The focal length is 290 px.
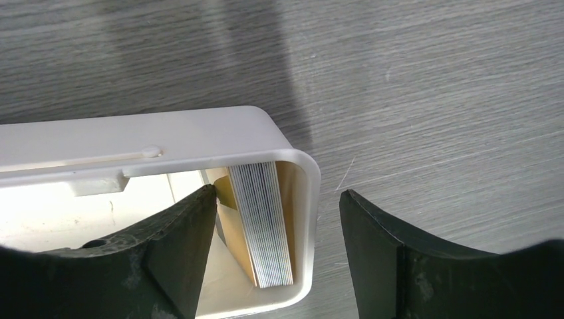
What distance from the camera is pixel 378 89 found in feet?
0.531

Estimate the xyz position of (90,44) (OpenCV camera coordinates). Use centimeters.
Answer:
(-8.4, -5.1, 12.3)

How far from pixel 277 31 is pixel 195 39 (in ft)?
0.125

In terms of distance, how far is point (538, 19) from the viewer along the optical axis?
158 mm

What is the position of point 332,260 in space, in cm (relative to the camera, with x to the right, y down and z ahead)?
(4.1, 8.5, 24.3)

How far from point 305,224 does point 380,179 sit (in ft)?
0.315

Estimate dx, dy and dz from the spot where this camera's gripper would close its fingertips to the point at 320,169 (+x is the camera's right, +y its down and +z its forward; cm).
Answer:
(2.7, -1.1, 3.6)

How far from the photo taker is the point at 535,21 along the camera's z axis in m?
0.158

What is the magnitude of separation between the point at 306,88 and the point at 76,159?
10.7 centimetres

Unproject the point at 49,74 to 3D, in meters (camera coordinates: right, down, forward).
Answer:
(-0.104, -0.039, 0.127)

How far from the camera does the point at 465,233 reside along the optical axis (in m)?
0.257

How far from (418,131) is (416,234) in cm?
11.7

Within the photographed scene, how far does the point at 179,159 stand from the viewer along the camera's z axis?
96mm

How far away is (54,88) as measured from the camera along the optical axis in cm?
13.0

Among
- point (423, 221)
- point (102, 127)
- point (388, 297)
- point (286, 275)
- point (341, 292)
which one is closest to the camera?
point (388, 297)

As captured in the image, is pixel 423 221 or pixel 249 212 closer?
pixel 249 212

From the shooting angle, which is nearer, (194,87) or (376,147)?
(194,87)

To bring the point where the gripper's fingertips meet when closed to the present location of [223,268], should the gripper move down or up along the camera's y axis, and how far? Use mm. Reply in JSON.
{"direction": "down", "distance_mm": 45}

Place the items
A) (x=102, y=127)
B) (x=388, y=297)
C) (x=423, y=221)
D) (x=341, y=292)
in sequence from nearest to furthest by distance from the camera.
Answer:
(x=388, y=297)
(x=102, y=127)
(x=423, y=221)
(x=341, y=292)

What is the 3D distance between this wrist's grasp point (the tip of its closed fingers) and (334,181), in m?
0.057

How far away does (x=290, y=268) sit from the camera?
5.84 inches

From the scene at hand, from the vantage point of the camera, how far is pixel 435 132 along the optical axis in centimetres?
18.7

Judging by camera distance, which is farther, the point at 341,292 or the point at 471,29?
the point at 341,292

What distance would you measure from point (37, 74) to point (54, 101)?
13 millimetres

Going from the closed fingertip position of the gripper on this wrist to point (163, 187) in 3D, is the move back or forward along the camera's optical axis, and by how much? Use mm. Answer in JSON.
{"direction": "forward", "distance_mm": 19}

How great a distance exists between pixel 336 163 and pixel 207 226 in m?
0.092

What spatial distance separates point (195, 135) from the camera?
116 millimetres
